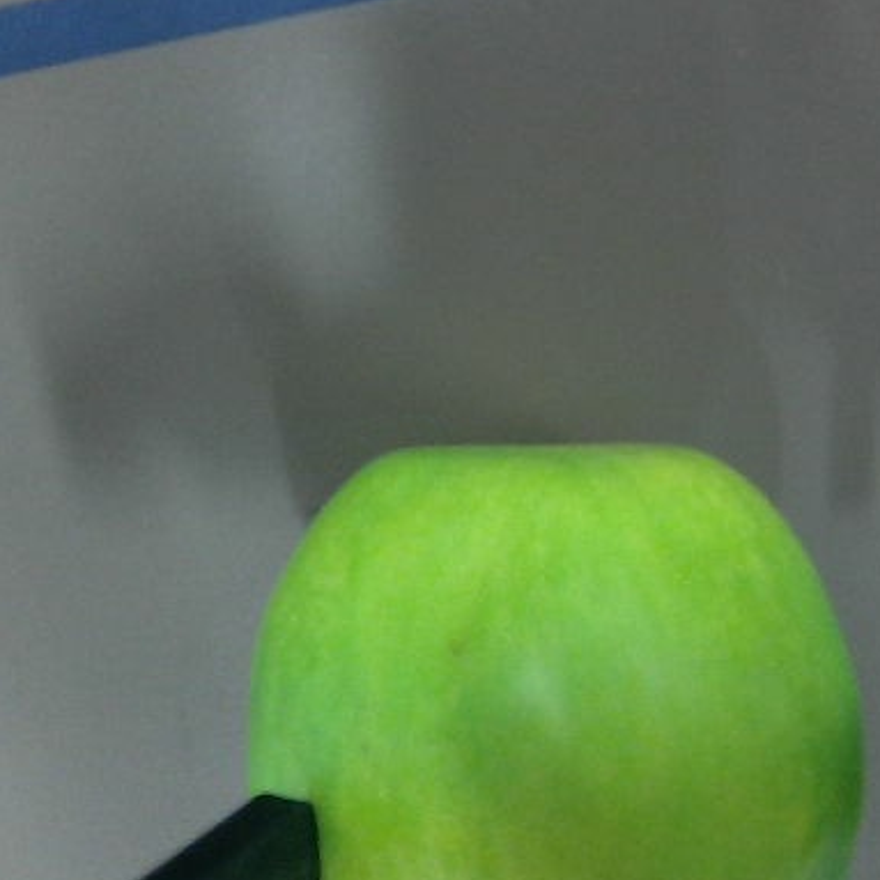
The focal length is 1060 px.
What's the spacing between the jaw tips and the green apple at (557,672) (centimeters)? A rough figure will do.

Straight-line range from the fingertips to the green apple at (557,672): 4 centimeters.

